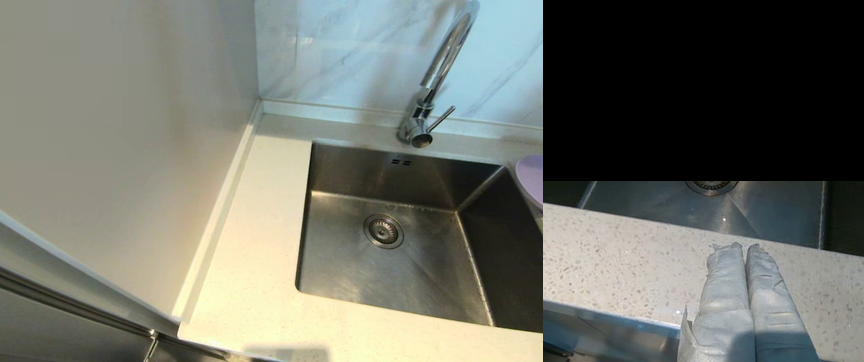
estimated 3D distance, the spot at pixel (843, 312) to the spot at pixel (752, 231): 29 centimetres.
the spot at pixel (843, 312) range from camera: 22 centimetres.
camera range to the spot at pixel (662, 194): 54 centimetres.
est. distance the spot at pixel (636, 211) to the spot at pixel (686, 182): 11 centimetres.
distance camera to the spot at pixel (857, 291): 23 centimetres.
